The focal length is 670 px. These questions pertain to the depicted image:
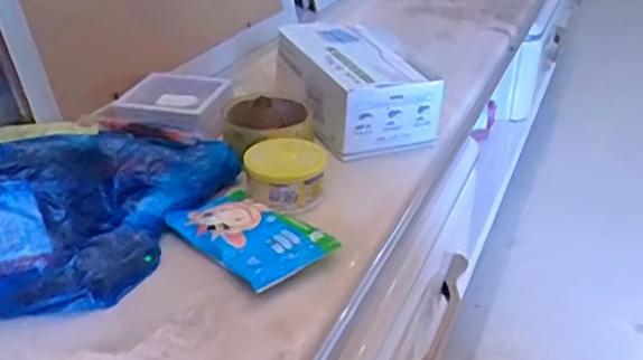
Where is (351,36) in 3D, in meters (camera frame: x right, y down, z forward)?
(0.031, -0.150, 0.700)

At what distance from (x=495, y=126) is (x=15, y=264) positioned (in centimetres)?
126.9

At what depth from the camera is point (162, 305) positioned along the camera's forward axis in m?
0.439

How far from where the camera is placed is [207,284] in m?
0.450

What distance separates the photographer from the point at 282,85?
697mm

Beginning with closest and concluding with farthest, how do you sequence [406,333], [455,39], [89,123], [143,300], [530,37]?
[143,300] < [89,123] < [406,333] < [455,39] < [530,37]

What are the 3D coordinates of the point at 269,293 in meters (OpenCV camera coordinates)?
(-0.034, 0.075, 0.443)

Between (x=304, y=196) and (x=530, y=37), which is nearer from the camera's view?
(x=304, y=196)

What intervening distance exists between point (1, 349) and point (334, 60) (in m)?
0.370

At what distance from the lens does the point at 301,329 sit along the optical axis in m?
0.423

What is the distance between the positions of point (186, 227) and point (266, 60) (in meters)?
0.301

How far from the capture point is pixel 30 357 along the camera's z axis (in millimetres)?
394

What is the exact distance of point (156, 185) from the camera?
0.498 metres

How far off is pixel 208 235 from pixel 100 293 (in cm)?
8.8

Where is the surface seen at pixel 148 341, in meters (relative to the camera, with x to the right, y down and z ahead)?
(-0.106, 0.099, 0.411)

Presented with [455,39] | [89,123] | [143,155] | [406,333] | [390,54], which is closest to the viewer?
[143,155]

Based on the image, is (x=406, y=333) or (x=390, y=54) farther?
(x=406, y=333)

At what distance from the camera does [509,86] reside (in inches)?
57.38

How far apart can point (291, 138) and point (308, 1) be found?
1.637 feet

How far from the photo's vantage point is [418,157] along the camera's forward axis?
631mm

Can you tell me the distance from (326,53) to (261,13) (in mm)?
349

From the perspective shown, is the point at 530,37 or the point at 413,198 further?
the point at 530,37

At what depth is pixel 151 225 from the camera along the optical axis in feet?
1.571
